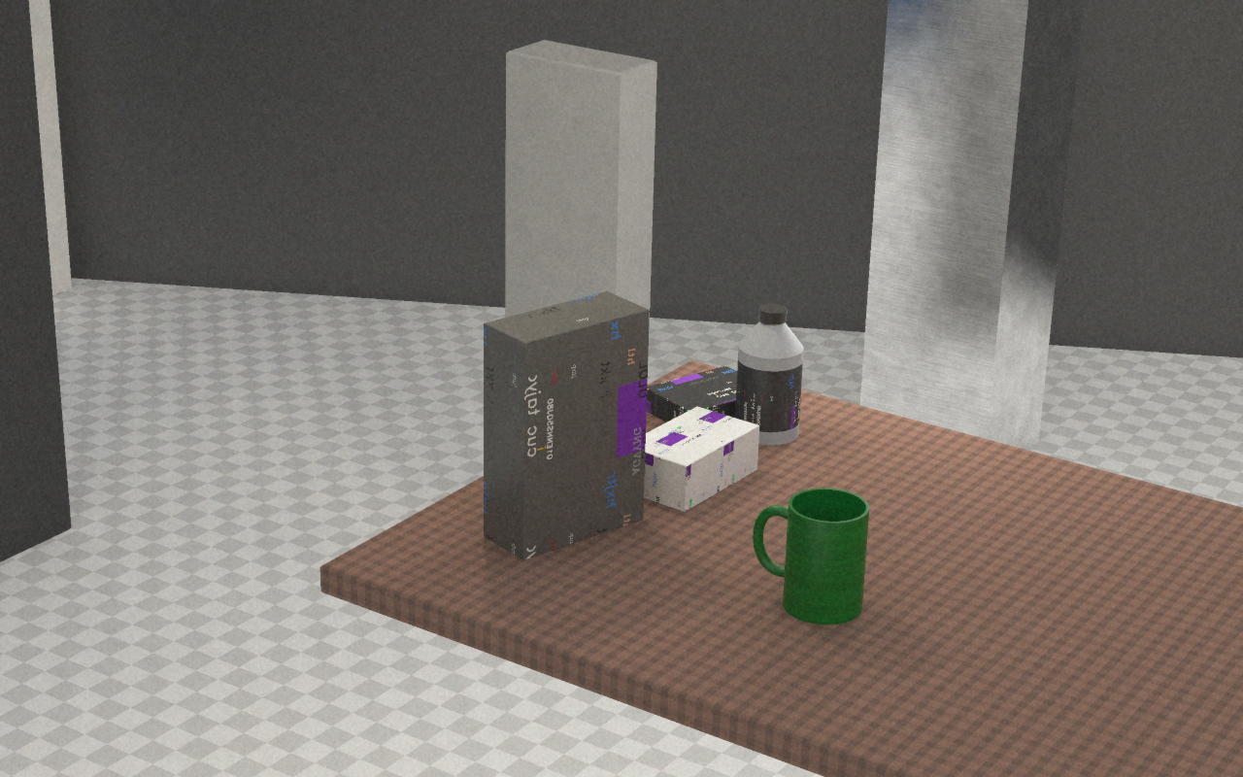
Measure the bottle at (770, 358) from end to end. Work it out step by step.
Physical span ≈ 15.3 cm
Edge pixels: (766, 444), (773, 304)
Span in the image = √((773 − 766)² + (444 − 304)²) = 140 px
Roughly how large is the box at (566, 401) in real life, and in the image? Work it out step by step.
Physical span ≈ 23.6 cm
Edge pixels: (566, 302), (566, 545)
Span in the image = 545 − 302 = 243 px
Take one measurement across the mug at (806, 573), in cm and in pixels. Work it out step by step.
Physical span ≈ 12.3 cm
Edge pixels: (803, 621), (813, 488)
Span in the image = √((813 − 803)² + (621 − 488)²) = 133 px
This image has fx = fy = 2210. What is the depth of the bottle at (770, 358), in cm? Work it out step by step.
Depth = focal length × physical span ÷ span in the image = 2210 × 15.3 ÷ 140 = 241.5 cm
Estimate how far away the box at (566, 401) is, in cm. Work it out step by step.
Depth = focal length × physical span ÷ span in the image = 2210 × 23.6 ÷ 243 = 214.6 cm
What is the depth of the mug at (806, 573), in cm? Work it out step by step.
Depth = focal length × physical span ÷ span in the image = 2210 × 12.3 ÷ 133 = 204.4 cm
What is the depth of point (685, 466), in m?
2.202
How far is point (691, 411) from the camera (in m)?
2.329
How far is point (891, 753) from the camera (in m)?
1.811
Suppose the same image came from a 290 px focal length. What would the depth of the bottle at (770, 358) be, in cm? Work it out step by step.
Depth = focal length × physical span ÷ span in the image = 290 × 15.3 ÷ 140 = 31.7 cm
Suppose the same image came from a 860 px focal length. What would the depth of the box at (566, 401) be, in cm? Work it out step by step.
Depth = focal length × physical span ÷ span in the image = 860 × 23.6 ÷ 243 = 83.5 cm
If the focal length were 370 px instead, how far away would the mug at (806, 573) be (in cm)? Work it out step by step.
Depth = focal length × physical span ÷ span in the image = 370 × 12.3 ÷ 133 = 34.2 cm
